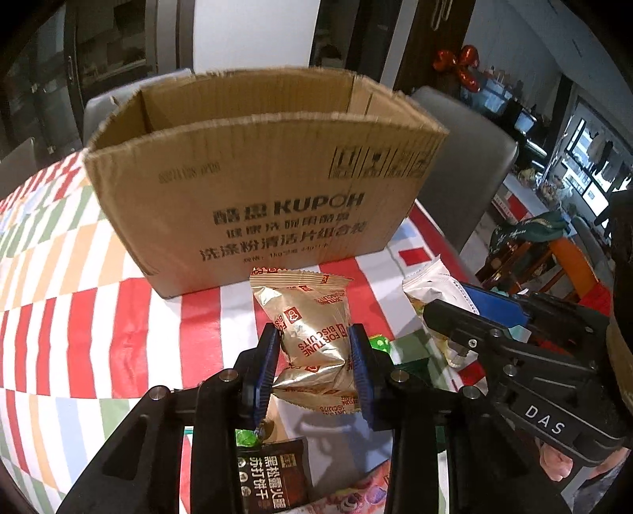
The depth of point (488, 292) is 12.9 cm.
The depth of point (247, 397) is 7.1 cm.
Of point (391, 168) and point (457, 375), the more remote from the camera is point (457, 375).
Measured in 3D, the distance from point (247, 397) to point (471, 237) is 181.7 cm.
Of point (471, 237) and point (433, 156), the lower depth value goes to point (433, 156).
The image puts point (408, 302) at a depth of 22.8 cm.
